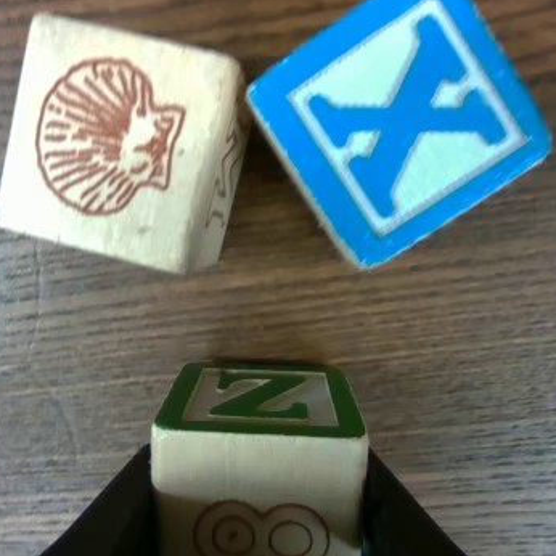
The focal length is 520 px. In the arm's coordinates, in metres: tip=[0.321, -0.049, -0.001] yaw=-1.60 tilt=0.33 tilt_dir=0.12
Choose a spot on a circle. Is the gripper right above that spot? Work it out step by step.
Circle: pixel (290, 539)
Where the gripper would land: (257, 471)
Offset right in the picture ≈ 0.005 m
Offset up in the picture ≈ -0.001 m
Picture right, in the arm's axes = (cos(yaw), sin(yaw)) = (cos(-1.60), sin(-1.60)) = (-0.029, -1.000)
Picture up, in the arm's axes = (-sin(yaw), cos(yaw)) = (1.000, -0.029)
Move = offset right × picture right + offset up × picture up = 0.005 × (-0.029, -1.000) + (-0.001) × (1.000, -0.029) = (-0.001, -0.005) m
New position = tip + move = (0.321, -0.049) + (-0.001, -0.005) = (0.320, -0.054) m
Length of the move = √((-0.001)² + (-0.005)²) = 0.005 m
Lined up (within 0.02 m)? 0.005 < 0.02, so yes
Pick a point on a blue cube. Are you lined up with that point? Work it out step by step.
Blue cube: pixel (404, 127)
Where the gripper would land: (257, 471)
Offset right in the picture ≈ 0.019 m
Offset up in the picture ≈ 0.058 m
Picture right, in the arm's axes = (cos(yaw), sin(yaw)) = (cos(-1.60), sin(-1.60)) = (-0.029, -1.000)
Picture up, in the arm's axes = (-sin(yaw), cos(yaw)) = (1.000, -0.029)
Move = offset right × picture right + offset up × picture up = 0.019 × (-0.029, -1.000) + 0.058 × (1.000, -0.029) = (0.057, -0.021) m
New position = tip + move = (0.321, -0.049) + (0.057, -0.021) = (0.378, -0.070) m
Length of the move = √(0.057² + (-0.021)²) = 0.061 m
Lined up (within 0.02 m)? 0.061 ≥ 0.02, so no
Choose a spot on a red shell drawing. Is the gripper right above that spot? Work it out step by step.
Red shell drawing: pixel (108, 134)
Where the gripper would land: (257, 471)
Offset right in the picture ≈ -0.020 m
Offset up in the picture ≈ 0.057 m
Picture right, in the arm's axes = (cos(yaw), sin(yaw)) = (cos(-1.60), sin(-1.60)) = (-0.029, -1.000)
Picture up, in the arm's axes = (-sin(yaw), cos(yaw)) = (1.000, -0.029)
Move = offset right × picture right + offset up × picture up = -0.020 × (-0.029, -1.000) + 0.057 × (1.000, -0.029) = (0.058, 0.018) m
New position = tip + move = (0.321, -0.049) + (0.058, 0.018) = (0.379, -0.031) m
Length of the move = √(0.058² + 0.018²) = 0.061 m
Lined up (within 0.02 m)? 0.061 ≥ 0.02, so no
